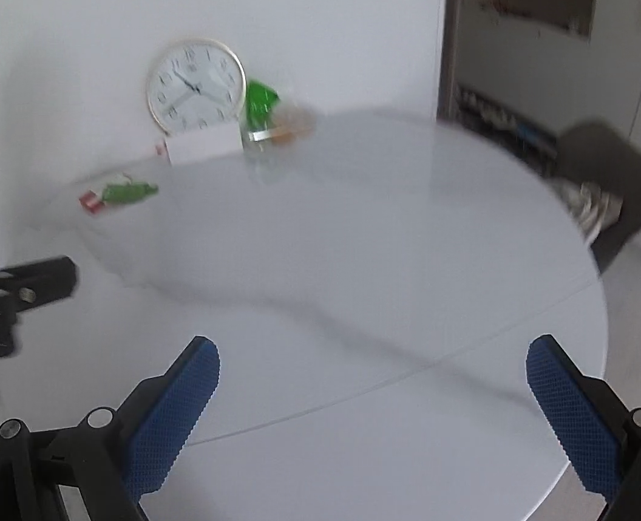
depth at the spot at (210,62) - 82 centimeters
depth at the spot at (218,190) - 79 centimeters
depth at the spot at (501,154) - 83 centimeters
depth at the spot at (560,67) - 166 centimeters
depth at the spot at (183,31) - 76 centimeters
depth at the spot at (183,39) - 77 centimeters
